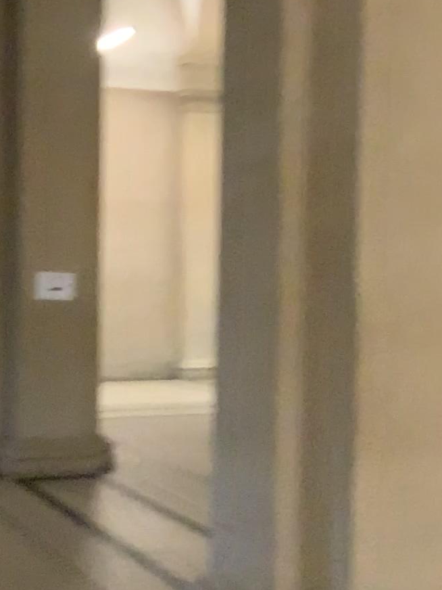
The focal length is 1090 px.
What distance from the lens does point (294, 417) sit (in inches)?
165

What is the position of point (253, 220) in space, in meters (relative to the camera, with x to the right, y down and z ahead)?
(0.13, -0.29, 4.23)

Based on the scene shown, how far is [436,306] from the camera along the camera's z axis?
4.30 meters

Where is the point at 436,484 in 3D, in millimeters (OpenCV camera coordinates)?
(838, 738, 4328)

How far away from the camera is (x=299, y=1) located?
4169 millimetres

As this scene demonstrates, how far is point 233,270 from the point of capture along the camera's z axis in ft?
14.1

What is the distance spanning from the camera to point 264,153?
4.21m

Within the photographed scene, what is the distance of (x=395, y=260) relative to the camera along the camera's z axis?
4200 millimetres

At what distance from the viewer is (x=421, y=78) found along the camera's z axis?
4.24 metres

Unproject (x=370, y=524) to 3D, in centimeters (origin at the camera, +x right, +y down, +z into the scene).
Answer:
(56, 87, 418)

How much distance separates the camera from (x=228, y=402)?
435cm

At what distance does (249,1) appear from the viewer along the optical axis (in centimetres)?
424
